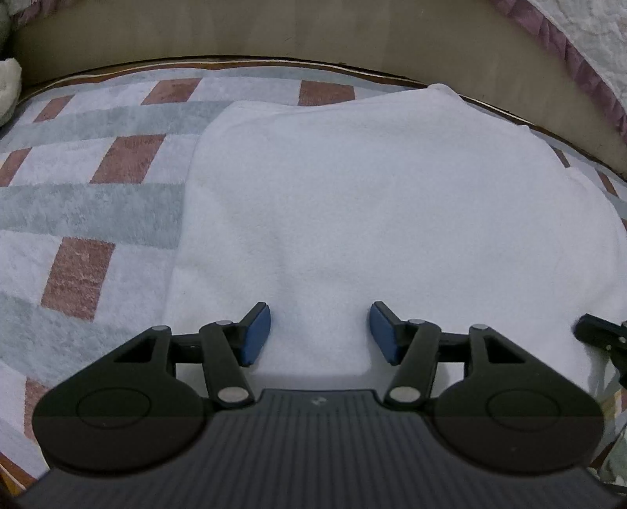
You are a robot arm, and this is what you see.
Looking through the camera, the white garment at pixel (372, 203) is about 204 mm away.
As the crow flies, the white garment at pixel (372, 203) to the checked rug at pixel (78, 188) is 285 mm.
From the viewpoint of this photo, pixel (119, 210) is 213 mm away.
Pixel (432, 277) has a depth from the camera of 182 mm.
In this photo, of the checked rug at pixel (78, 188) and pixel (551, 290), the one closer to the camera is pixel (551, 290).
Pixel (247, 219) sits 194 mm from the camera.
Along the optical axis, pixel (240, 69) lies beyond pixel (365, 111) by 95 mm.
